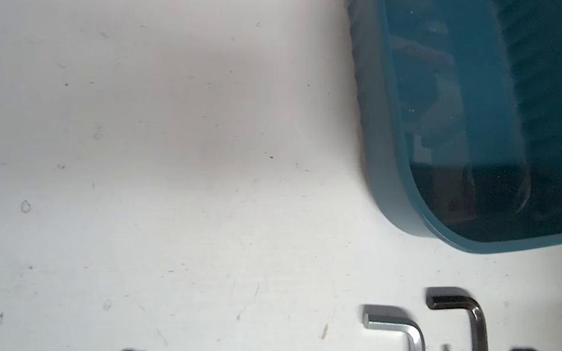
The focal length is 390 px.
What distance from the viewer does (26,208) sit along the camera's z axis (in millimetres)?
212

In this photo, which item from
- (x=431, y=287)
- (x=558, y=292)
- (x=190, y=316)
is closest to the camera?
(x=190, y=316)

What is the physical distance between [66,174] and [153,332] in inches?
3.50

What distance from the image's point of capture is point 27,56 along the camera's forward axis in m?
0.22

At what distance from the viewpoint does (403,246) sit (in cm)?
25.4

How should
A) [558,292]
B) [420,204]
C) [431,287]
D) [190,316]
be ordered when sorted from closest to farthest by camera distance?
[420,204], [190,316], [431,287], [558,292]

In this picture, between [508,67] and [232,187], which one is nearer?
[232,187]

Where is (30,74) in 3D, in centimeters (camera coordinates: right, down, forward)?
(-13.1, -5.2, 22.2)

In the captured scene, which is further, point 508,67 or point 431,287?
point 508,67

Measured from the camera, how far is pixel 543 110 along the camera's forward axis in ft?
0.89

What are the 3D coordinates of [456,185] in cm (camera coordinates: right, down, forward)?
(12.8, 0.7, 26.9)

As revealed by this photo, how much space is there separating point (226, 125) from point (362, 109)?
8.8 centimetres

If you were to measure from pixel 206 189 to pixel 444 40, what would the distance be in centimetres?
21.1

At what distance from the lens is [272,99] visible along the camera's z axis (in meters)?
0.25

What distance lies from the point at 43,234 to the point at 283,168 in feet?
0.41

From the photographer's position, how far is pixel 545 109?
10.69 inches

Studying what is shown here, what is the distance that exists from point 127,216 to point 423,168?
18.9 centimetres

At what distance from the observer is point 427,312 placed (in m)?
0.25

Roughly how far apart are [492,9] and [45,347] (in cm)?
37.3

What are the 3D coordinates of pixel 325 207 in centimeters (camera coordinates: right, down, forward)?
(3.0, 1.8, 24.7)

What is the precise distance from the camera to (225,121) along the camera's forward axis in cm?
24.1

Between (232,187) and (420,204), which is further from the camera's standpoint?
(232,187)

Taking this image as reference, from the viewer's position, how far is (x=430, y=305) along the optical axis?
248 millimetres
